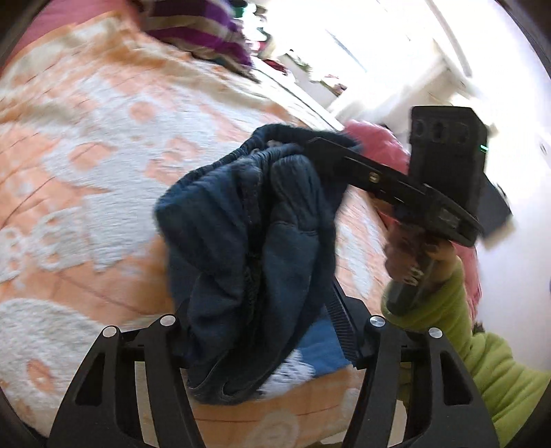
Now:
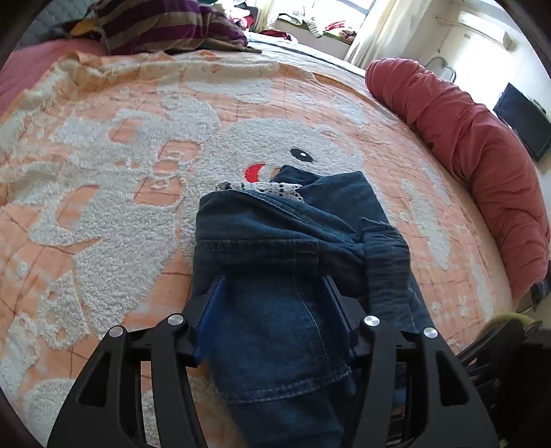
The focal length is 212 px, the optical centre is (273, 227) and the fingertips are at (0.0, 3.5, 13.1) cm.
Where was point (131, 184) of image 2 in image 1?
[142, 159]
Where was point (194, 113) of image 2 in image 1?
[198, 121]
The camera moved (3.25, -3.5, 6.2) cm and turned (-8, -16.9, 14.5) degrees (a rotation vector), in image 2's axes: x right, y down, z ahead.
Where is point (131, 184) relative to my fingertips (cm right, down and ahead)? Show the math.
Match in image 1: (142, 159)
Lens distortion: significant, but it mostly cancels in the depth
Corrected for the turn = (142, 159) rotated by (8, 16.9, -14.5) degrees = (198, 162)
Disparity in x = 198 − 131 = 67 px
Pixels from centre = 198 − 273 = -75 px
Depth = (focal length × move right − pixels from centre × move ahead) ÷ disparity = (212 × 3.25 − (-75) × 6.2) ÷ 67 = (689 − (-465)) ÷ 67 = 1154 ÷ 67 = 17.2 cm
Right of the camera ≈ -14.0 cm
Down from the camera ≈ -4.2 cm
From the fingertips = (right, down, depth) − fingertips = (-14.0, -4.2, 17.2) − (0.0, 3.5, 13.1) = (-14.0, -7.7, 4.1) cm
If I closed now, would that point be between the fingertips? no
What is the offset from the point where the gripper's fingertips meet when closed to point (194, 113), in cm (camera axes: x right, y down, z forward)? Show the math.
Match in image 1: (198, 121)
Lens distortion: too large to triangulate
Depth ≈ 26.3 cm
Right of the camera ≈ -11.6 cm
Down from the camera ≈ -16.7 cm
From the fingertips = (right, down, depth) − fingertips = (-11.6, -16.7, 26.3) − (0.0, 3.5, 13.1) = (-11.6, -20.2, 13.2) cm
If I closed now, would that point be between the fingertips? no
